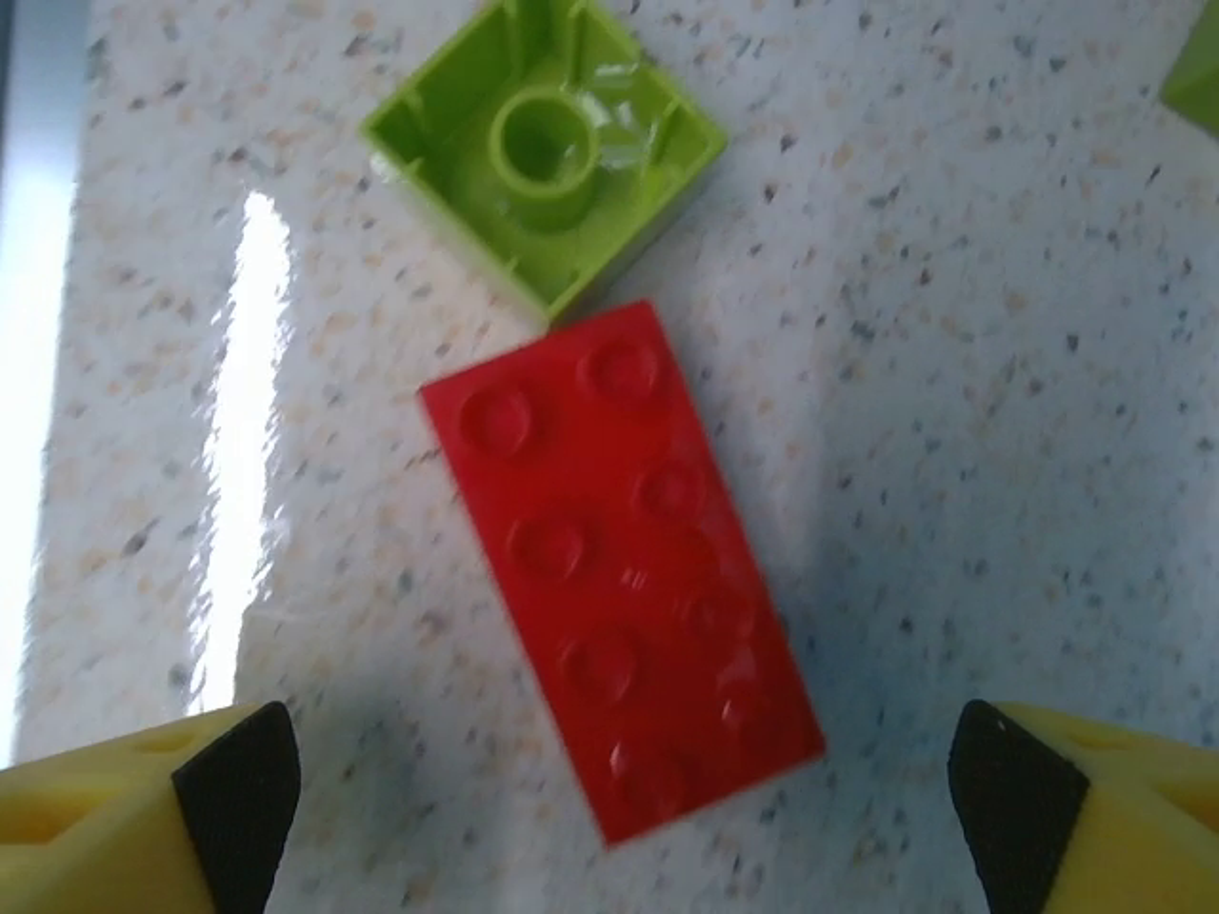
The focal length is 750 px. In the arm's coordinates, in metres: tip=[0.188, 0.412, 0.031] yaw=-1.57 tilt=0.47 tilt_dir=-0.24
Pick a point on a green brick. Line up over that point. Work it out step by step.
Green brick: pixel (547, 151)
Spot straight below the gripper: (623, 741)
Offset right in the picture ≈ -0.009 m
Offset up in the picture ≈ 0.075 m
Picture right, in the arm's axes = (cos(yaw), sin(yaw)) = (cos(-1.57), sin(-1.57)) = (0.001, -1.000)
Picture up, in the arm's axes = (-sin(yaw), cos(yaw)) = (1.000, 0.001)
Move = offset right × picture right + offset up × picture up = -0.009 × (0.001, -1.000) + 0.075 × (1.000, 0.001) = (0.075, 0.009) m
New position = tip + move = (0.188, 0.412) + (0.075, 0.009) = (0.263, 0.421) m
Length of the move = √(0.075² + 0.009²) = 0.076 m
Already lined up (within 0.02 m)? 0.076 ≥ 0.02, so no
